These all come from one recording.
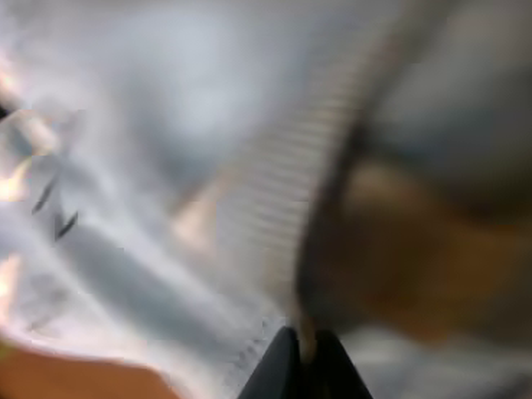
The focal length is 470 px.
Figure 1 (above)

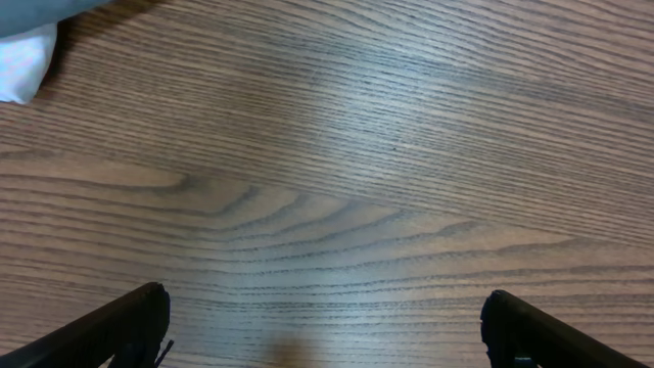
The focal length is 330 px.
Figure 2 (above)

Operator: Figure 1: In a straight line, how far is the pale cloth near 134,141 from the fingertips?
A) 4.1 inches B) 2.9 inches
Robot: A)
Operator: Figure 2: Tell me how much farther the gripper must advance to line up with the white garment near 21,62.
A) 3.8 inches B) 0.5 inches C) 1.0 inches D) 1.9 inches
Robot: A)
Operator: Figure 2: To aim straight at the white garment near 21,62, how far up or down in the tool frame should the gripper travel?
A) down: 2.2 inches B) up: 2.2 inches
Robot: B)
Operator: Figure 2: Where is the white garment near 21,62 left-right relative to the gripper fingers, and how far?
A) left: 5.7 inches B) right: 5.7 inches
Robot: A)
